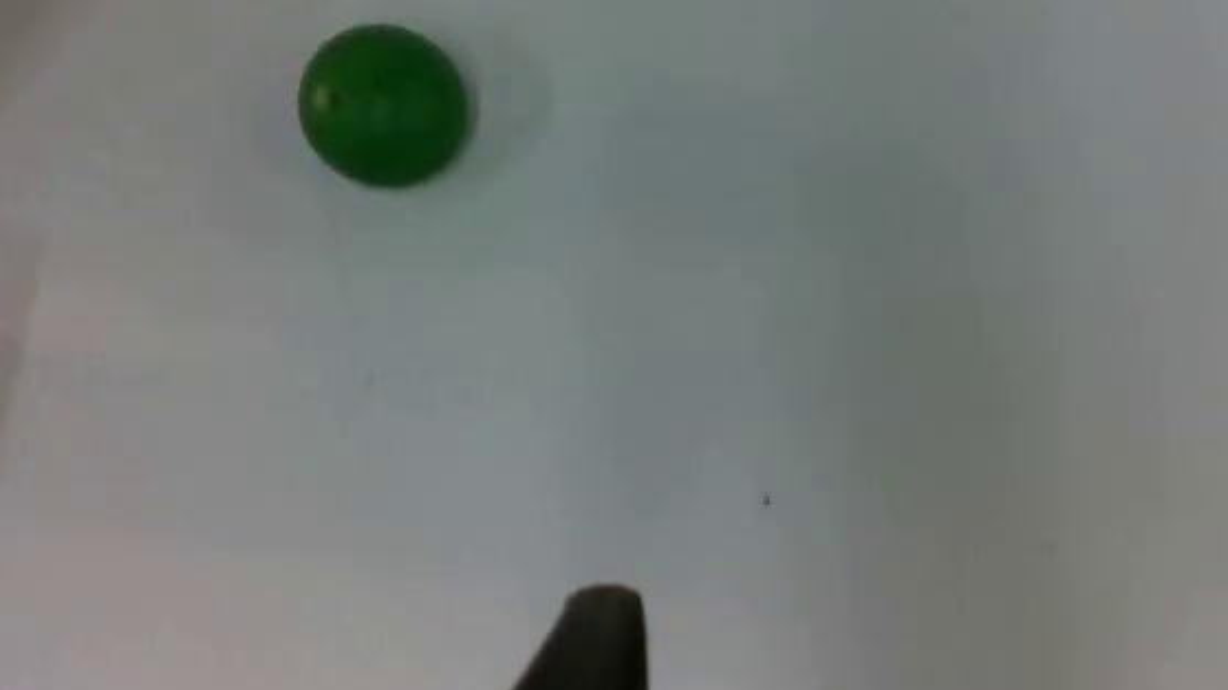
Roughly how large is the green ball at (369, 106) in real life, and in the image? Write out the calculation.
Physical size ≈ 4.5 cm
Opposite edges: (298, 106), (472, 106)
Size in the image = 472 − 298 = 174 px
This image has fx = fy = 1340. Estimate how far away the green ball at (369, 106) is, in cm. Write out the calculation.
Depth = focal length × physical size / size in the image = 1340 × 4.5 / 174 = 34.7 cm
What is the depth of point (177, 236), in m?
0.385
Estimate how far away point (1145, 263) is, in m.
0.366
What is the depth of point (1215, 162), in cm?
37.1
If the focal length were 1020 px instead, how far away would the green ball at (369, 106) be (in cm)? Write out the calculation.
Depth = focal length × physical size / size in the image = 1020 × 4.5 / 174 = 26.4 cm
